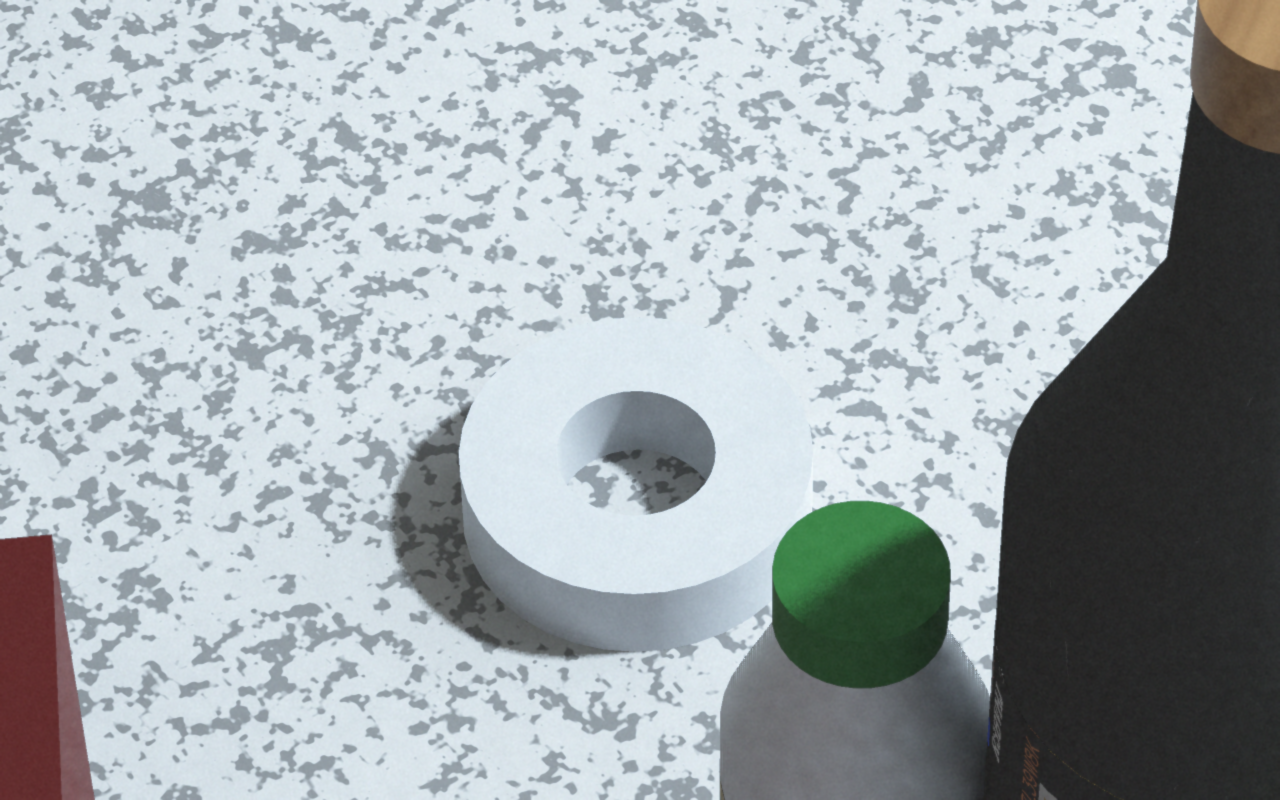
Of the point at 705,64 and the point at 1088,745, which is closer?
the point at 1088,745

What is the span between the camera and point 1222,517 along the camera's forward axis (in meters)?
0.807

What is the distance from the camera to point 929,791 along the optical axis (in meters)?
0.909

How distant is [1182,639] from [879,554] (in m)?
0.088

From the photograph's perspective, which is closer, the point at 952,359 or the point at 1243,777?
the point at 1243,777

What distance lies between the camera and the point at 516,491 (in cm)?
105.9

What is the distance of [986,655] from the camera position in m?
1.056

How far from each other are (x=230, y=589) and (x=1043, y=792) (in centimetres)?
25.1

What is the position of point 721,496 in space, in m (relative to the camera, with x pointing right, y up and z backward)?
(0.016, -0.019, -1.058)

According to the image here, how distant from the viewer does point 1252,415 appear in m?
0.798

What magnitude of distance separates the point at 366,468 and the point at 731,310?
8.6 cm

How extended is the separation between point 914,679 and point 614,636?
6.47 inches

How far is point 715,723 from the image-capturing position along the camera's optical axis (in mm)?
1046

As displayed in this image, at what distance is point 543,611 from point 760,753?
0.151 m

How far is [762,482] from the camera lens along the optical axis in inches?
41.73

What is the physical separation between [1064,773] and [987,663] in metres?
0.197

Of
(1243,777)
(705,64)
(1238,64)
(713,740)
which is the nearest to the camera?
(1238,64)

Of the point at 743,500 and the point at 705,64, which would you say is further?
the point at 705,64

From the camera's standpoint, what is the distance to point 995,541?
1074mm

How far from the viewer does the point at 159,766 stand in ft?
3.417

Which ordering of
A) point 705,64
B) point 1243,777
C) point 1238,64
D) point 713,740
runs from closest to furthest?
point 1238,64
point 1243,777
point 713,740
point 705,64

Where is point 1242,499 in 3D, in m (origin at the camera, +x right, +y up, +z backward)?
(0.091, -0.015, -0.805)

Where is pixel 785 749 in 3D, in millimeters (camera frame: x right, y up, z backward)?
(25, -60, -907)
